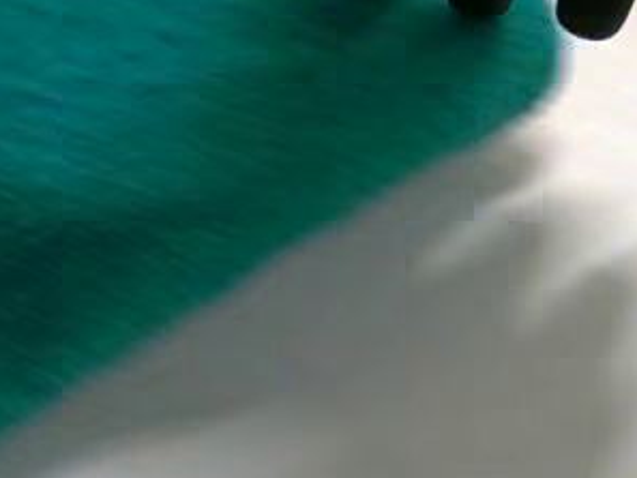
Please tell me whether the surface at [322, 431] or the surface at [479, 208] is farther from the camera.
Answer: The surface at [479, 208] is farther.
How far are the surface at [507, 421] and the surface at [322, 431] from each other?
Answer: About 3.6 centimeters.
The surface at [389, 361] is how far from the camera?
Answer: Approximately 16.0 centimeters.
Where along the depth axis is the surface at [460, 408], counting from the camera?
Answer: Its depth is about 15.4 centimeters.
